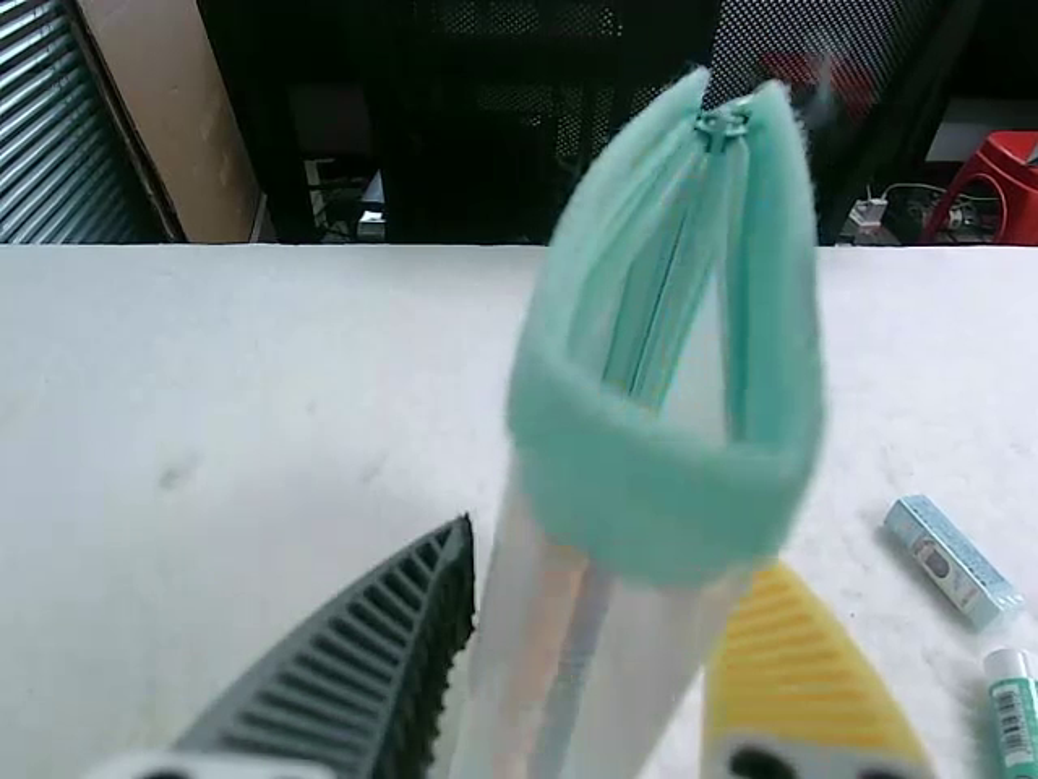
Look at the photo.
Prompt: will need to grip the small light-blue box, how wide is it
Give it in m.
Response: 0.021 metres

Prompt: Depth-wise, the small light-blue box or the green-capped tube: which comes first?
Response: the green-capped tube

